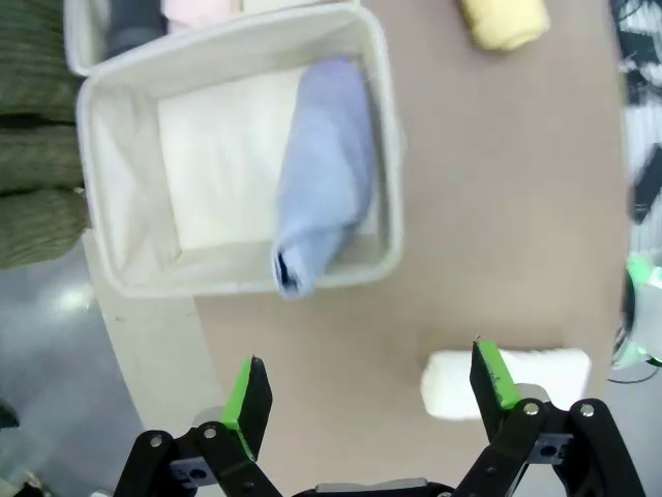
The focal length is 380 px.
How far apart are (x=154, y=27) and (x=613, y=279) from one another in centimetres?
63.4

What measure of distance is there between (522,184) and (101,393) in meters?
2.12

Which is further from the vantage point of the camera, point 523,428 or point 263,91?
point 263,91

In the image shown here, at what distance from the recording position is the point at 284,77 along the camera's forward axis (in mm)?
383

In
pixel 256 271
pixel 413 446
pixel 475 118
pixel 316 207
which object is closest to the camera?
pixel 316 207

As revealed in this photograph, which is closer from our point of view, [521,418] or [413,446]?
[521,418]

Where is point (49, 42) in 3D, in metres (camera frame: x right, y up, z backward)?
(-0.340, 0.254, -0.309)

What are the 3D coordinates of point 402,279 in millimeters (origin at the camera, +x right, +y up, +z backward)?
(87, -32, -438)

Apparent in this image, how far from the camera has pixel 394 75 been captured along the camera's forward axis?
14.79 inches

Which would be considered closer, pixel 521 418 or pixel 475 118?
pixel 521 418

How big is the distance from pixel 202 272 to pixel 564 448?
0.33m

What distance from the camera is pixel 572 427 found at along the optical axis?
7.9 cm

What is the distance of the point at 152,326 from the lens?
1503 millimetres

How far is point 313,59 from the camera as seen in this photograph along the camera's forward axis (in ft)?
1.15

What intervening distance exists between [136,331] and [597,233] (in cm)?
170.4

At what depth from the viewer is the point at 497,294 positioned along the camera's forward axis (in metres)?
0.43

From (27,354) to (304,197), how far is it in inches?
96.49

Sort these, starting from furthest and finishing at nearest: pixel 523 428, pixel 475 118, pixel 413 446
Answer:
pixel 413 446 > pixel 475 118 > pixel 523 428

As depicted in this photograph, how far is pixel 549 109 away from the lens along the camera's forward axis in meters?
0.36

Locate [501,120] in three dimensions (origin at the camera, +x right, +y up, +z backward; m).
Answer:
(0.195, 0.149, -0.376)

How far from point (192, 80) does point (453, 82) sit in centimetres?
28.5

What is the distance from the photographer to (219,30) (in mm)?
255

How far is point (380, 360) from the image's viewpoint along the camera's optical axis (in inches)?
18.45
